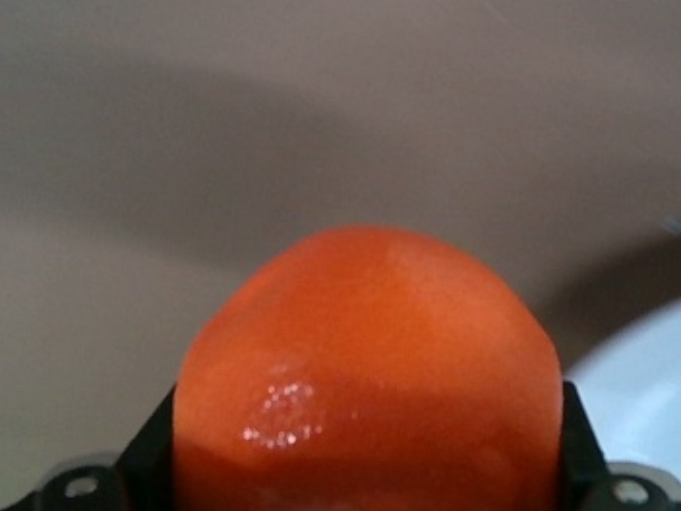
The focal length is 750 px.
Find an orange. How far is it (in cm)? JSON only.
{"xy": [368, 397], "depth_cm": 12.1}
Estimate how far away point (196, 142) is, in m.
0.263
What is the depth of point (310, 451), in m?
0.120
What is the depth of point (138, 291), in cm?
29.0
